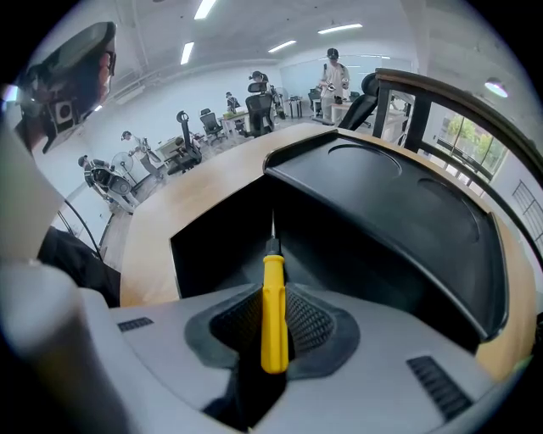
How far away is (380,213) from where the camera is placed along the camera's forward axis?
0.075 meters

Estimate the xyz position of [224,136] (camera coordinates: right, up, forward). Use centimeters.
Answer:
(-174.8, 307.3, 396.3)

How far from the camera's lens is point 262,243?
0.500 ft

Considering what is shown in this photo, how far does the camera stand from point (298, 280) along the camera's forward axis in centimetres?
11.7

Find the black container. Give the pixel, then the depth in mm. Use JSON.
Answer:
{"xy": [382, 221], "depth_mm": 71}

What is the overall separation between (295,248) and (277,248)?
0.87 inches

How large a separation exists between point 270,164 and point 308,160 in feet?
0.137

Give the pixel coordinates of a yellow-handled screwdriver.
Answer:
(273, 305)

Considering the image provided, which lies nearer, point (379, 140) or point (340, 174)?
point (340, 174)

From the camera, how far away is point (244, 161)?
13.12 inches

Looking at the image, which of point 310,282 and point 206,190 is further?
point 206,190

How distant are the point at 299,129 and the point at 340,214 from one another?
55.7 centimetres

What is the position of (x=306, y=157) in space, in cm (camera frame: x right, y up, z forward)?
(3.8, 7.2, 13.3)

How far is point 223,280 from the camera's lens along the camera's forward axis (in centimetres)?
13.0

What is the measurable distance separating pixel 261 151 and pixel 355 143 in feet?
0.932

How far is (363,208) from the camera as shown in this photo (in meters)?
0.080

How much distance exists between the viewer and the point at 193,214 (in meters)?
0.221

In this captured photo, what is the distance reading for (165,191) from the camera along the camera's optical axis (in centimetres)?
32.8

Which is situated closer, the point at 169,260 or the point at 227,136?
the point at 169,260
